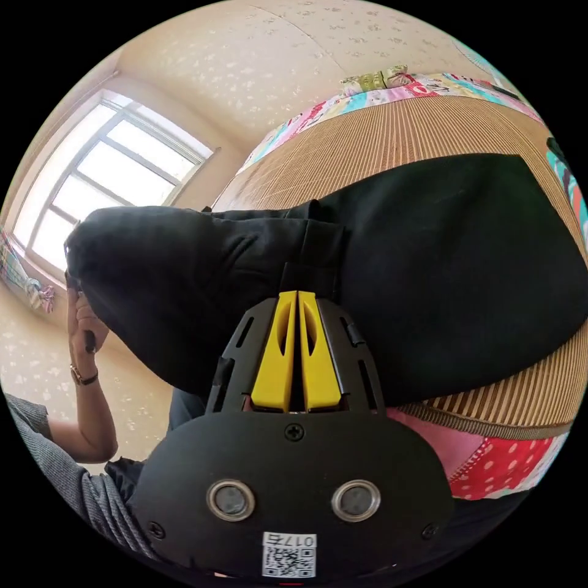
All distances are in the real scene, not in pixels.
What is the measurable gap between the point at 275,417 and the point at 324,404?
2.1cm

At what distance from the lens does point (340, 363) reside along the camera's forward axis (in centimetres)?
7.2

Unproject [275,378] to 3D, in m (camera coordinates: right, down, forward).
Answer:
(-0.008, 0.032, 0.067)

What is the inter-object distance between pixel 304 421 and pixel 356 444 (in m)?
0.018

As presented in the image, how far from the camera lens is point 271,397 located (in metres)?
0.060

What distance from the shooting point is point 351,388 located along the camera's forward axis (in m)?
0.062

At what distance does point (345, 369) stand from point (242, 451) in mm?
51

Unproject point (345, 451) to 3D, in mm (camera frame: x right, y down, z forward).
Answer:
(15, 45, 38)

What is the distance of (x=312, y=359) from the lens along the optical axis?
0.245ft

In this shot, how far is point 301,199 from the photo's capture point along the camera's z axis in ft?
1.043

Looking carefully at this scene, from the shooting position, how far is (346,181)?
0.828 feet

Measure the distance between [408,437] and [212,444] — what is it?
2.48 inches

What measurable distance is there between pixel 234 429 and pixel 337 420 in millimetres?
33

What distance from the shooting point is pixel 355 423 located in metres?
0.045

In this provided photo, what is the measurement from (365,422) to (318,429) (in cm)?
1.5

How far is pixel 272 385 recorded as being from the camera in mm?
64

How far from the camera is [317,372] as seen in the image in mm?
70

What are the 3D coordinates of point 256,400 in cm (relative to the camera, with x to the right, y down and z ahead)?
(-1.5, 3.9, 5.9)
